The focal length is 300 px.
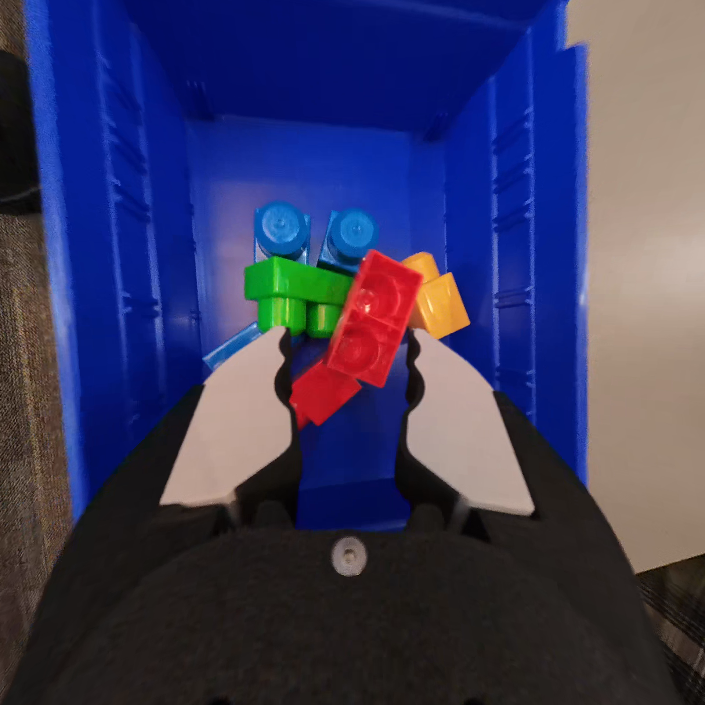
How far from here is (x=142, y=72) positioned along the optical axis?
146 millimetres

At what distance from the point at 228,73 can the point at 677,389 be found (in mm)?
449

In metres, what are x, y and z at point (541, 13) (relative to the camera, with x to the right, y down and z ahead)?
(0.093, -0.168, 0.146)

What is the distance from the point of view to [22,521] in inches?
32.85

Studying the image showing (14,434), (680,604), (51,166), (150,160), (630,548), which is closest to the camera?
(51,166)

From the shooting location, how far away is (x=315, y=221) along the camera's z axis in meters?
0.21

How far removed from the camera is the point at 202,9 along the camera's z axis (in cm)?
13.8

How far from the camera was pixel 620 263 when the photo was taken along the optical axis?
0.882 ft

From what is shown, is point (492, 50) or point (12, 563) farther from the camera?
point (12, 563)

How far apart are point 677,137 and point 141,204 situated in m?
0.44

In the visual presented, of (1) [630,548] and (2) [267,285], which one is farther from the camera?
(1) [630,548]

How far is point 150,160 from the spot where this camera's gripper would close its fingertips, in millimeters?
134

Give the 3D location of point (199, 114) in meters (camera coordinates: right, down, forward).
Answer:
(-0.099, -0.154, 0.191)

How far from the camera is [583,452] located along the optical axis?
0.14 m

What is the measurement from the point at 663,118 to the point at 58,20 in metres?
0.43

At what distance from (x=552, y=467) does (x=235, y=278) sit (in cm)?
20.1

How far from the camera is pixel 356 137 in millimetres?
214

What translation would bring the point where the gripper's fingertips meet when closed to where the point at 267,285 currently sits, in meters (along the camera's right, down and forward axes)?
(-0.043, -0.024, 0.006)

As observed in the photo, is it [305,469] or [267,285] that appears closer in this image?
[267,285]

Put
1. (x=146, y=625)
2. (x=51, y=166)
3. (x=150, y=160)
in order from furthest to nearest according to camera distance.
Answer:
(x=150, y=160)
(x=51, y=166)
(x=146, y=625)

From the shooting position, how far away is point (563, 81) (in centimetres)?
14.0

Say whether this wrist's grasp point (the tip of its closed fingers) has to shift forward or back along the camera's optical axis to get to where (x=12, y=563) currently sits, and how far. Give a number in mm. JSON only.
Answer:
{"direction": "forward", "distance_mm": 692}

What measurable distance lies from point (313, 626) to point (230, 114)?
10.23 inches

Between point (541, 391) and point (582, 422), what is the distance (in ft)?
0.08

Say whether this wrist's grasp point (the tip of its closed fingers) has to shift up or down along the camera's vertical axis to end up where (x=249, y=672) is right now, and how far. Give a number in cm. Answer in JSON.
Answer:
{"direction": "down", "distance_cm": 5.1}

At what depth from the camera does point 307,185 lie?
0.687ft

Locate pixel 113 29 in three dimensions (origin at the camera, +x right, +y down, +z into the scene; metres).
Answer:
(-0.103, -0.139, 0.127)
